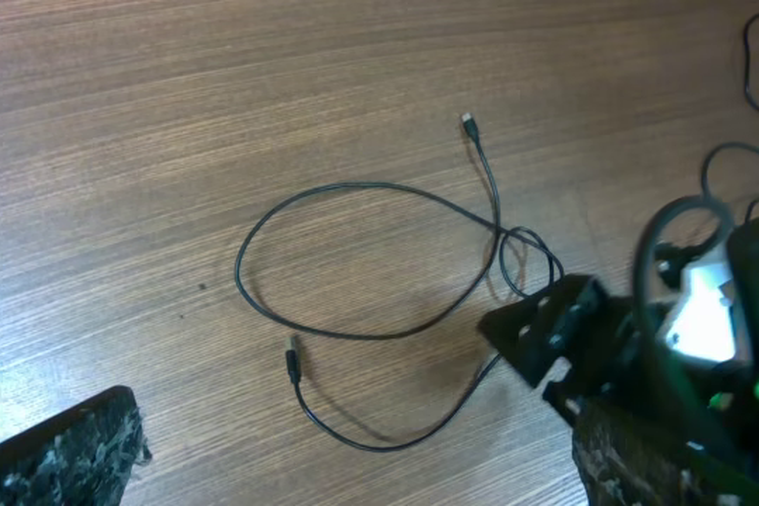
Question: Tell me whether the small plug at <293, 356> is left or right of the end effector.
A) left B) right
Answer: A) left

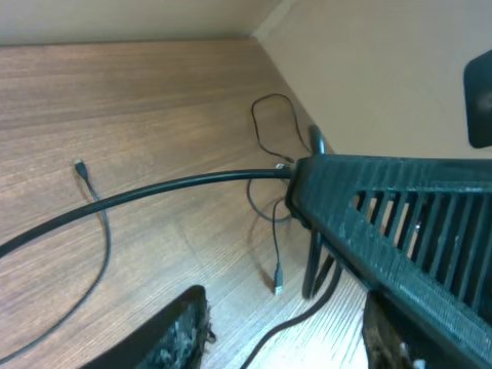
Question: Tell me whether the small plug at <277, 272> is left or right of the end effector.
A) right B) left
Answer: B) left

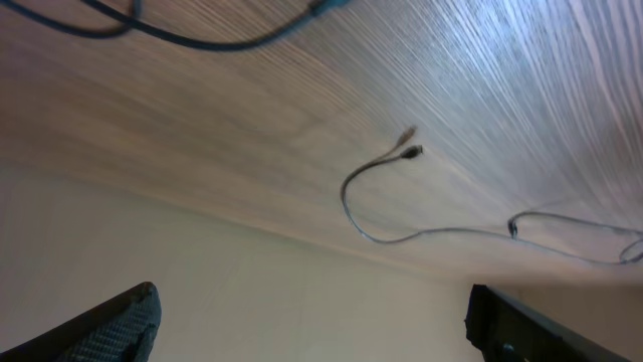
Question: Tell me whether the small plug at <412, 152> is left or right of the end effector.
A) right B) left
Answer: A) right

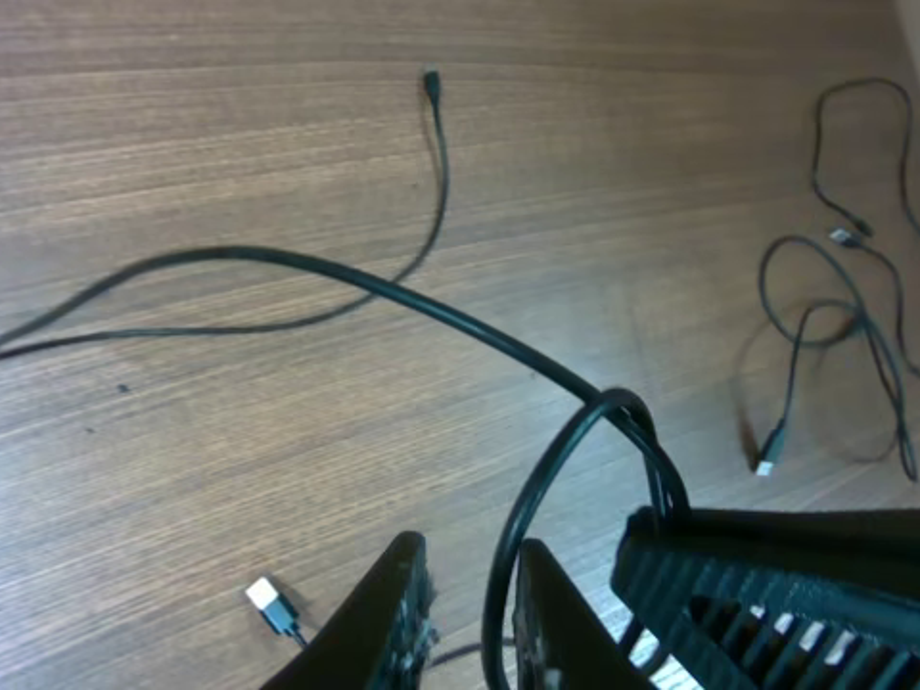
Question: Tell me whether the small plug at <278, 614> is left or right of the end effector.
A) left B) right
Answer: A) left

